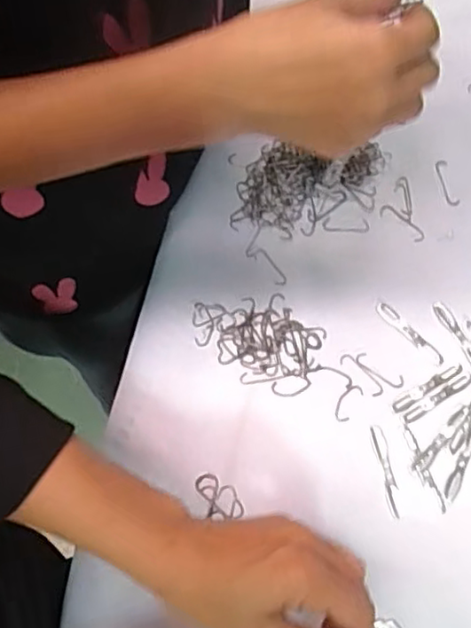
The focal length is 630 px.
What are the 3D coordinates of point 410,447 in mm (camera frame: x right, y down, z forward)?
(136, 104, 480)

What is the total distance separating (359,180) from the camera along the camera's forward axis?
22.75 inches

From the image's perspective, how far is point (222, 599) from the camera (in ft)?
1.01

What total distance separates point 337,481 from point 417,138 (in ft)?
1.09

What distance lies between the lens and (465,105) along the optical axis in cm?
61.5

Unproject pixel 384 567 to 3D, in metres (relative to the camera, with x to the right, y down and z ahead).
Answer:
(0.108, 0.183, 0.445)

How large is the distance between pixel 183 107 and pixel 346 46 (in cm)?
8.3

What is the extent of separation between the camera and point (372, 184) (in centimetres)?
57.6

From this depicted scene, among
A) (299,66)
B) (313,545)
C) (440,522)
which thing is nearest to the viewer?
(299,66)

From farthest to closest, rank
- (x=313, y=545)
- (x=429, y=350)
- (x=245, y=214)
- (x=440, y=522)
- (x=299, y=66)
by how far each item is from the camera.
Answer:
(x=245, y=214), (x=429, y=350), (x=440, y=522), (x=313, y=545), (x=299, y=66)

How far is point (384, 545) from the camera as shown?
0.45m

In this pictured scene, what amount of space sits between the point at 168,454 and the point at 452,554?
22.4cm

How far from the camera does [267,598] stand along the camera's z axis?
30.4 centimetres

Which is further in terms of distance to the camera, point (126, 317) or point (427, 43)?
point (126, 317)

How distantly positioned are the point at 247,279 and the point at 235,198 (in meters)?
0.08

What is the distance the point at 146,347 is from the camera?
0.51m

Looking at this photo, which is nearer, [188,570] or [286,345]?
[188,570]

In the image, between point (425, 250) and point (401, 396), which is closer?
point (401, 396)

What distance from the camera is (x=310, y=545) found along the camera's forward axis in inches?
12.69

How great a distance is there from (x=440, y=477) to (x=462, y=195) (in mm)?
259

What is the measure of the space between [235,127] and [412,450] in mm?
289

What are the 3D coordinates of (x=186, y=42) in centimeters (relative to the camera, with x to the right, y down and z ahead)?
(-2.3, -12.8, 30.3)

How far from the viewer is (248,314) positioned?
0.53 meters
